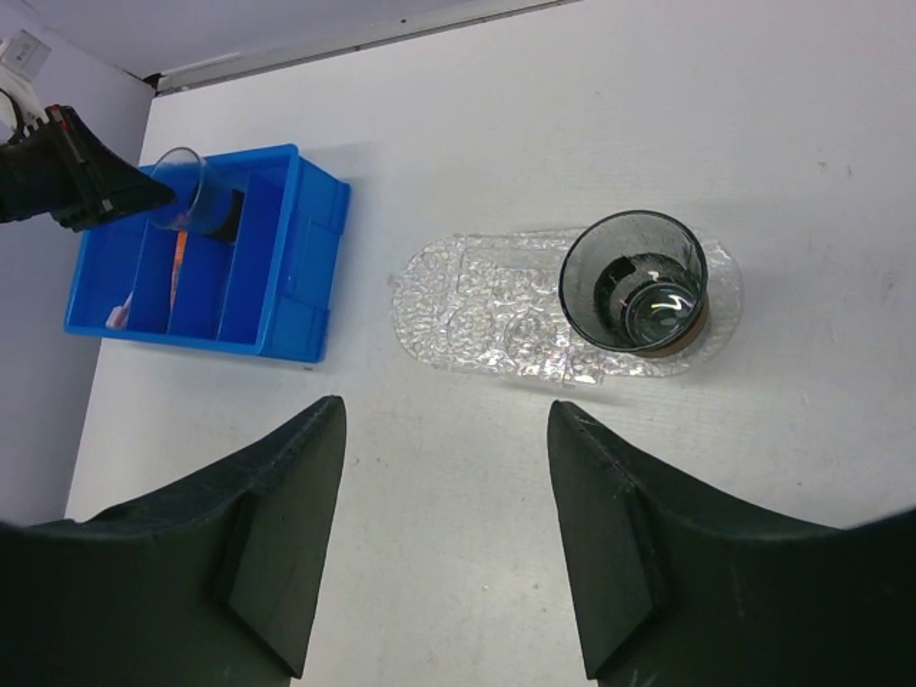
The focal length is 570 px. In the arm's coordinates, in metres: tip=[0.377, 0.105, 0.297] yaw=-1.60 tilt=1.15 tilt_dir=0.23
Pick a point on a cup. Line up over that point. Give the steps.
Cup: at (634, 275)
Where the gripper would land: (651, 447)
Offset right in the image ~ 0.005 m (measured in the arm's xy plane; from this camera angle, the point appears left of the landing spot)
Offset up in the image ~ 0.113 m
Image right, in the arm's axes = (cos(yaw), sin(yaw)) = (cos(-1.60), sin(-1.60)) = (-0.029, -1.000)
Image up, in the arm's axes = (-sin(yaw), cos(yaw)) = (1.000, -0.029)
Move = offset right * image right + offset up * image up = 0.005 * (-0.029, -1.000) + 0.113 * (1.000, -0.029) = (0.113, -0.008) m
Target = tip + move = (0.377, 0.105) + (0.113, -0.008) = (0.490, 0.097) m
Distance to move = sqrt(0.113**2 + (-0.008)**2) = 0.113 m
Lined up already (within 0.02 m)? 0.113 >= 0.02, so no
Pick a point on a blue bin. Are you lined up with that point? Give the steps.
Blue bin: at (272, 268)
Where the gripper would land: (651, 447)
Offset right in the image ~ -0.298 m
Offset up in the image ~ 0.157 m
Image right, in the arm's axes = (cos(yaw), sin(yaw)) = (cos(-1.60), sin(-1.60)) = (-0.029, -1.000)
Image up, in the arm's axes = (-sin(yaw), cos(yaw)) = (1.000, -0.029)
Move = offset right * image right + offset up * image up = -0.298 * (-0.029, -1.000) + 0.157 * (1.000, -0.029) = (0.166, 0.293) m
Target = tip + move = (0.377, 0.105) + (0.166, 0.293) = (0.543, 0.398) m
Distance to move = sqrt(0.166**2 + 0.293**2) = 0.337 m
Lined up (within 0.02 m)? 0.337 >= 0.02, so no
